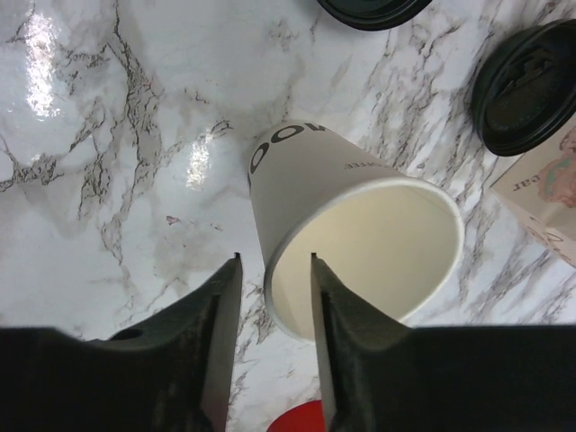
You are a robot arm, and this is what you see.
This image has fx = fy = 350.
The cup near (x=384, y=229) is how far from the camera, in centimeters? Say it as you would aloud.

Nineteen centimetres

How far forward of the tool tip is the black lid near (x=525, y=87), along the tool axis, in centimeters? Say it as you would aloud.

Fifteen centimetres

Before grasping the black lid near (x=525, y=87), should you move the gripper right? (yes/no)

Yes

Relative to the gripper, is the cup near (x=384, y=229) on the left? (yes/no)

No

